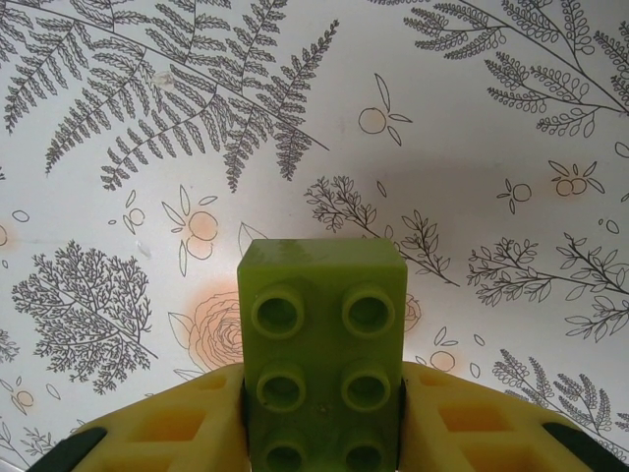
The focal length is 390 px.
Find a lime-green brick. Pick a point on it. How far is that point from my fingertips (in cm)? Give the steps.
Where the fingertips would meet: at (322, 381), depth ≈ 9.3 cm
Lime-green brick: at (321, 300), depth ≈ 7.5 cm
Ahead = object depth - fingertip depth = 7.5 - 9.3 = -1.8 cm
Right of the fingertips ≈ 0.0 cm
Down from the fingertips ≈ -2.3 cm
Straight-line distance = √(ahead² + right² + down²) = √((-1.8)² + 0.0² + (-2.3)²) = 2.9 cm
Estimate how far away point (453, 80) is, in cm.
11.4
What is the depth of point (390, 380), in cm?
7.8
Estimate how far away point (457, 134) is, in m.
0.12
